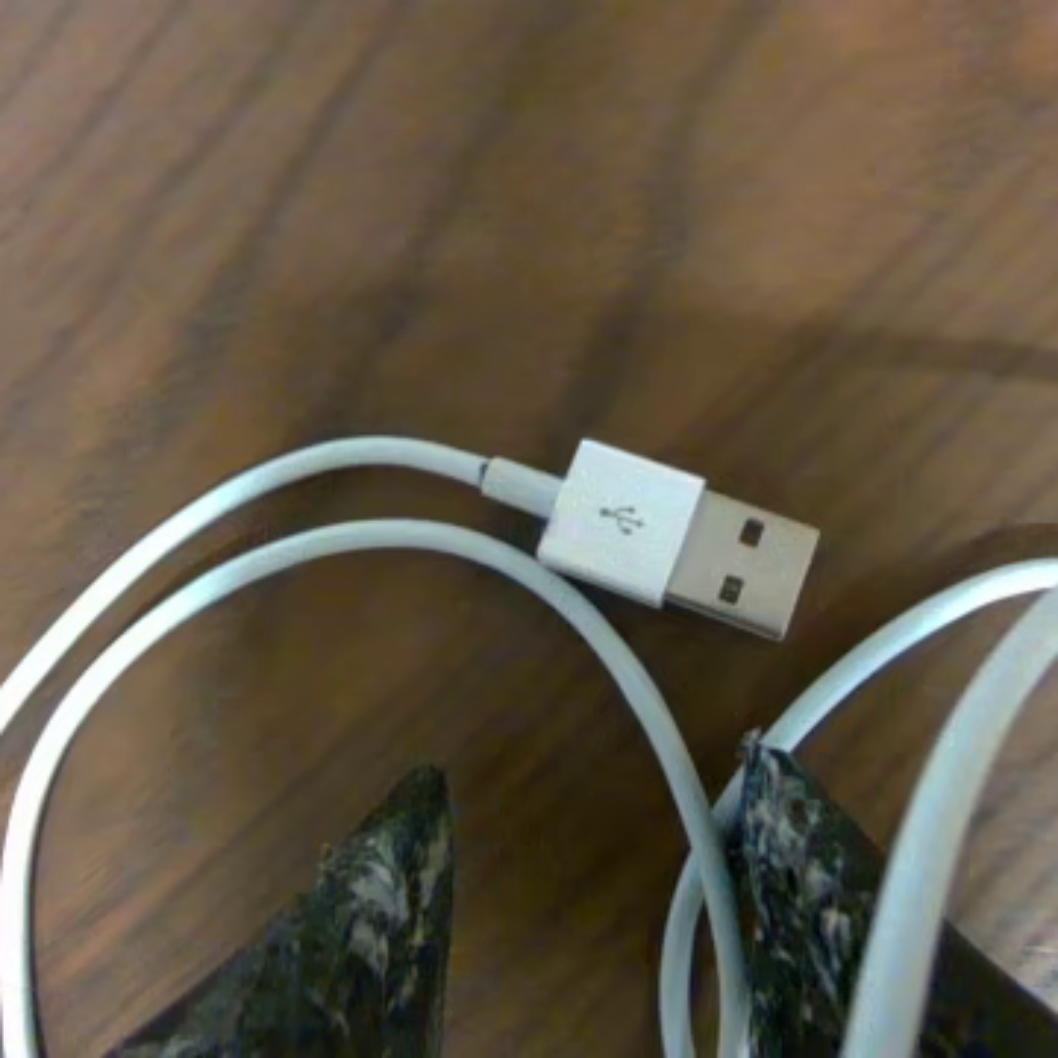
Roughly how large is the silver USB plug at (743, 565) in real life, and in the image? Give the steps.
Physical size ≈ 1.2 cm
Endpoints: (684, 545), (801, 585)
Size in pixels = sqrt((801 - 684)^2 + (585 - 545)^2) = 124 px
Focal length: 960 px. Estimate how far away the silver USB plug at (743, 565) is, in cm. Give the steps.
Depth = focal length * physical size / size in pixels = 960 * 1.2 / 124 = 9.3 cm
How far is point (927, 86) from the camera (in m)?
0.098
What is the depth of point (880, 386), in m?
0.097
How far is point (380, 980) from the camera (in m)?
0.066
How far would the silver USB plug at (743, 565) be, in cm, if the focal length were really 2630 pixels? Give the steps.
Depth = focal length * physical size / size in pixels = 2630 * 1.2 / 124 = 25.5 cm
